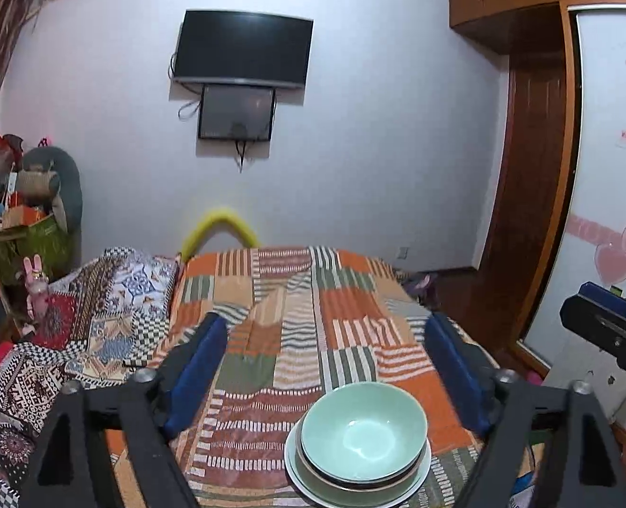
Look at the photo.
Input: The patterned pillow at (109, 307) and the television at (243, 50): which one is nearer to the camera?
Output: The patterned pillow
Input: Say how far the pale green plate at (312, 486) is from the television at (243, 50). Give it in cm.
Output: 169.0 cm
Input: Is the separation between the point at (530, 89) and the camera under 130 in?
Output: Yes
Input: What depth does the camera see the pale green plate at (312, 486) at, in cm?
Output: 26.6 cm
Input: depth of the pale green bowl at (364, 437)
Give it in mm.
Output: 320 mm
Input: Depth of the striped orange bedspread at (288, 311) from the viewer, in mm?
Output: 723 mm
